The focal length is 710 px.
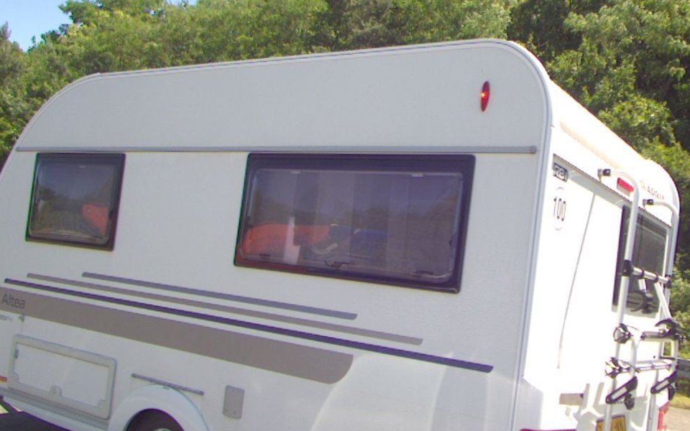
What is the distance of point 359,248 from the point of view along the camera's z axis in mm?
3304

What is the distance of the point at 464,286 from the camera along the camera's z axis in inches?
119

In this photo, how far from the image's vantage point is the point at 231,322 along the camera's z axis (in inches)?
146

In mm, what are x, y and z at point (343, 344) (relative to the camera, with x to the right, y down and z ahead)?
(-4, 575, 3275)

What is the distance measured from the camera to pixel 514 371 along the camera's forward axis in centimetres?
272

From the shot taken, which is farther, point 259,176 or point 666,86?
point 259,176

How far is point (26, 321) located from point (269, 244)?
143 inches

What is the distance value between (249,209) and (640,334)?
6.91ft

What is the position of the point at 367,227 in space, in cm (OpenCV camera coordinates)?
(11, 5, 329)

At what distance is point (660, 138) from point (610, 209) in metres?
0.33

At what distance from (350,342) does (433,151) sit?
35.8 inches

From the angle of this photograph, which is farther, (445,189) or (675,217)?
(445,189)

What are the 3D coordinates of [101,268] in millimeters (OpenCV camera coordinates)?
(-1429, 314, 4462)

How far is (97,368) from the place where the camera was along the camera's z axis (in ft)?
14.4

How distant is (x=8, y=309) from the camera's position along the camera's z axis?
6351 millimetres

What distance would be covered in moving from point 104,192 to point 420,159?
2255 millimetres

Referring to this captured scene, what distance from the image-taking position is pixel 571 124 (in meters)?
2.73

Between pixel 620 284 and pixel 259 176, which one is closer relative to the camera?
pixel 620 284

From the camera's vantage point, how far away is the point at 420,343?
9.82ft

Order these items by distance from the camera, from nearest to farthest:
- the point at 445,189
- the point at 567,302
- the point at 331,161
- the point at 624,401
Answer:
the point at 624,401
the point at 567,302
the point at 445,189
the point at 331,161

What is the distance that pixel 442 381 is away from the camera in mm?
2892

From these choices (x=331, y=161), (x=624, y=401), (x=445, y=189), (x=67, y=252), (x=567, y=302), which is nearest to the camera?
(x=624, y=401)

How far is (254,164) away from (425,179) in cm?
102
